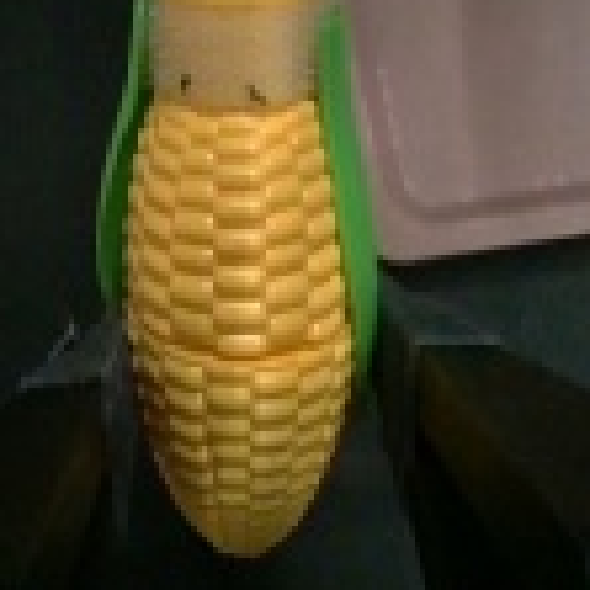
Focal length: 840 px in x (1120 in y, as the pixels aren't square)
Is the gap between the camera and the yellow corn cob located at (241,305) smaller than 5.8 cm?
no
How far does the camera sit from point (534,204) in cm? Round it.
around 24 cm
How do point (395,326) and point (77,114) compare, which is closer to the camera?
point (395,326)
